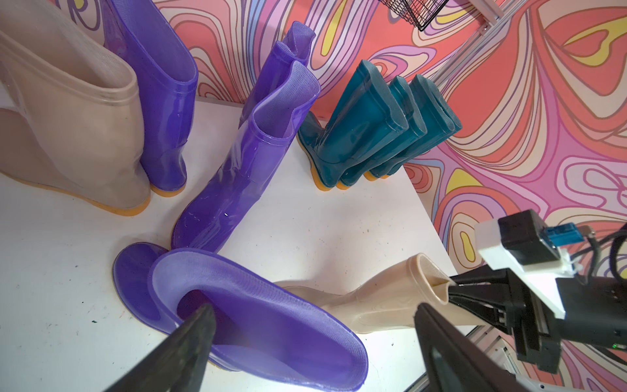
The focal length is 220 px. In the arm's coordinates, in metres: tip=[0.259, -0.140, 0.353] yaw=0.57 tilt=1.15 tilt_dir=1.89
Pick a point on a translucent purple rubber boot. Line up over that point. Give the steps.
Translucent purple rubber boot: at (140, 36)
Spot straight below the gripper: (208, 346)
Gap right in the picture ≈ -0.155 m
Gap up in the picture ≈ 0.227 m
Picture right, in the arm's axes = (cos(yaw), sin(yaw)) = (cos(0.57), sin(0.57)) = (0.842, 0.540)
Picture up, in the arm's axes = (-sin(yaw), cos(yaw)) = (-0.540, 0.842)
Move = gap right × picture right + gap up × picture up = -0.155 × (0.842, 0.540) + 0.227 × (-0.540, 0.842) = (-0.253, 0.107) m
Target = tip + move = (0.259, -0.140) + (-0.253, 0.107) = (0.006, -0.033) m
Length of the move = √((-0.253)² + 0.107²) = 0.275 m
Lined up already (within 0.02 m)? 0.275 ≥ 0.02, so no
